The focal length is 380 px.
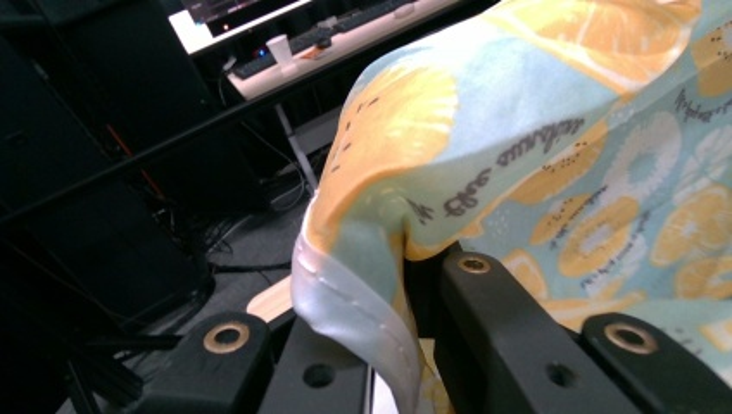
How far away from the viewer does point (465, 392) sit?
0.229 feet

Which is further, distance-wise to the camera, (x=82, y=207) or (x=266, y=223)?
(x=266, y=223)

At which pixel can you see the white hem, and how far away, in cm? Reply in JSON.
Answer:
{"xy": [363, 318], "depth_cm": 6.2}

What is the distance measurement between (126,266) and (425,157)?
1615 mm

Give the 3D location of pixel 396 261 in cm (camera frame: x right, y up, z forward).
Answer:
(0.6, -1.0, 6.9)

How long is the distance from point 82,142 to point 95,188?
343 millimetres

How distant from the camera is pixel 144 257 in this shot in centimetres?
143.3

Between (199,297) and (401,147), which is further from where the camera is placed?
(199,297)

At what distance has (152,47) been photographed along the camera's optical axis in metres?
1.422

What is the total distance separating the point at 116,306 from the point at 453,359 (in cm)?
165.9

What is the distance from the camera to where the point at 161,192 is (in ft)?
6.317

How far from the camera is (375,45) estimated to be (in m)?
1.220

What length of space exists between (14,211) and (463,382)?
126.0 cm

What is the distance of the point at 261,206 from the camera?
186.6 cm

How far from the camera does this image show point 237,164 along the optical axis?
1729mm

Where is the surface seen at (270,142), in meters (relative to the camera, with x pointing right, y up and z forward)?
(-0.518, 0.353, 2.031)

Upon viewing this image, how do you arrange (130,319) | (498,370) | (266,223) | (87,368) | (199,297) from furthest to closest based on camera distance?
1. (266,223)
2. (199,297)
3. (130,319)
4. (87,368)
5. (498,370)

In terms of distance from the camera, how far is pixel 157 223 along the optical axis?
144.3 centimetres
